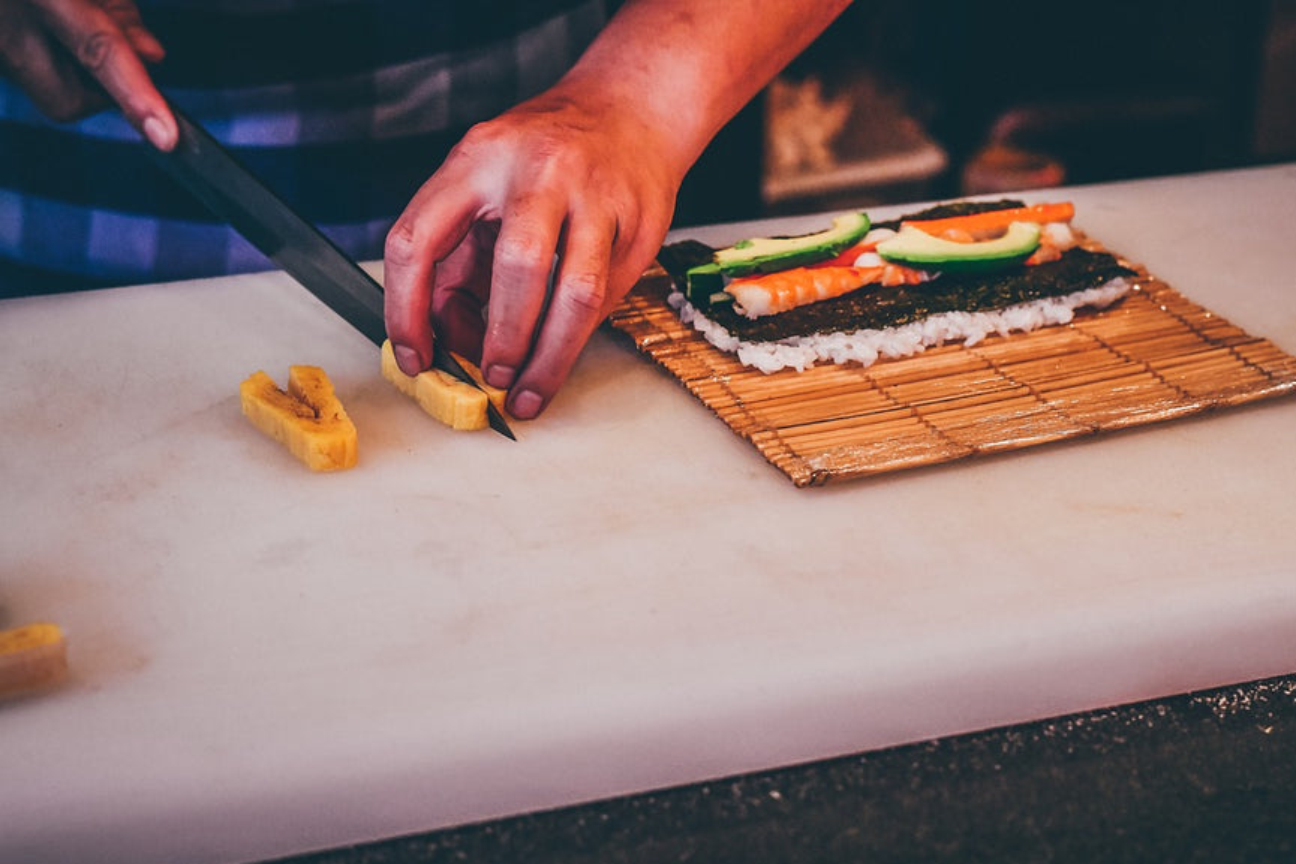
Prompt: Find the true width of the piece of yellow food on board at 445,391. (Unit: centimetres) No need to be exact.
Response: 3 centimetres

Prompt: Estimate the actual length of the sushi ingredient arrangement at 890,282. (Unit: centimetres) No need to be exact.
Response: 19 centimetres

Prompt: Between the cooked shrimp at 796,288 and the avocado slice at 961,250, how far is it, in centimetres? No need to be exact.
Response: 8 centimetres

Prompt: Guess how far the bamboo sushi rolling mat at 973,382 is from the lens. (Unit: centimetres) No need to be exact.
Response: 95 centimetres

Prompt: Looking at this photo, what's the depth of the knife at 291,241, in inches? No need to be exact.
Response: 36 inches

